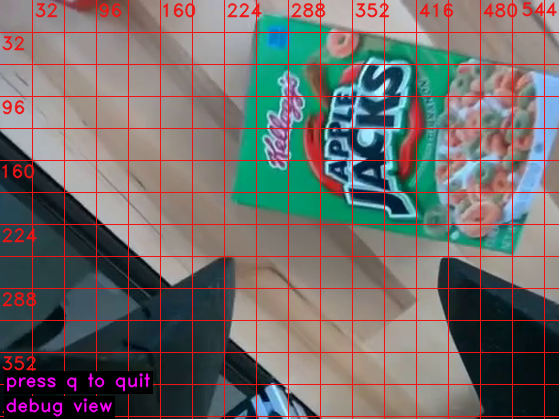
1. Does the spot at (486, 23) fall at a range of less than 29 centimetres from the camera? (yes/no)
yes
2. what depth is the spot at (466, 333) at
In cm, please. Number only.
8.7
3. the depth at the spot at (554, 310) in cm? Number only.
6.9
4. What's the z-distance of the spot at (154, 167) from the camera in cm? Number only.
19.4
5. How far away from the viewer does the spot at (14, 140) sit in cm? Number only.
19.7
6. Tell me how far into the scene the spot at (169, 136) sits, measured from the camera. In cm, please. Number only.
19.0
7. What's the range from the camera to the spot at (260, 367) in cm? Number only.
22.5
